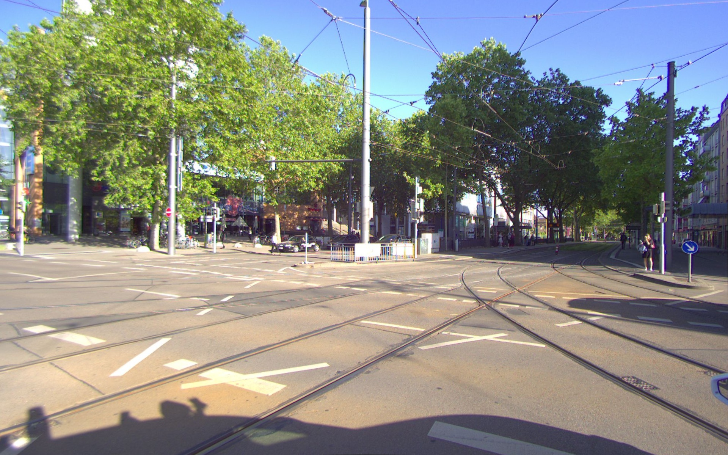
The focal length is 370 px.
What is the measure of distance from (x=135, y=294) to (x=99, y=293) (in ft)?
2.96

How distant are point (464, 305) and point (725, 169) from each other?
7620 cm

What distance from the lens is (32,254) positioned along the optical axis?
25154 mm

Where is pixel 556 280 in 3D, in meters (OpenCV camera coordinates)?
(6.65, 1.70, 13.06)

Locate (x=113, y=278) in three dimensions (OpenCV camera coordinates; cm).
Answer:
(-853, 155, 1257)

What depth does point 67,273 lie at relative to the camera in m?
13.9

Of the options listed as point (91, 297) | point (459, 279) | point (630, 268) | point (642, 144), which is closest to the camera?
point (91, 297)

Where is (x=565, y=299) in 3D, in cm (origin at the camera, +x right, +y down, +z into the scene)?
(491, 165, 924)

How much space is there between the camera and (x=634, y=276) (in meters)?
14.5

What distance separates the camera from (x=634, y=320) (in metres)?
7.02

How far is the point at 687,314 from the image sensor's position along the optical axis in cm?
773

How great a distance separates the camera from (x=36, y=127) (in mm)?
27203

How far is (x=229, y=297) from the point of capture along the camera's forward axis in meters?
9.35

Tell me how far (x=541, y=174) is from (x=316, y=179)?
2588 centimetres

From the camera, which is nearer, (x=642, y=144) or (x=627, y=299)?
(x=627, y=299)

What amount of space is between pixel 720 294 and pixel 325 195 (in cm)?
3946

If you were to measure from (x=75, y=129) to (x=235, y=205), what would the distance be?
1698 inches

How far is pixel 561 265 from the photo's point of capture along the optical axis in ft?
64.7

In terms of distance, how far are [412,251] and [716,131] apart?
245ft

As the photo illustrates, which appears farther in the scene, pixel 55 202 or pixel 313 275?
pixel 55 202

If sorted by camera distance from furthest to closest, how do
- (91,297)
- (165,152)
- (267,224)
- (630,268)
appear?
(267,224)
(165,152)
(630,268)
(91,297)

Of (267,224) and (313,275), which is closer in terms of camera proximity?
(313,275)

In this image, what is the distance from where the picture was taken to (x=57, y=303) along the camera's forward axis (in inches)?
320
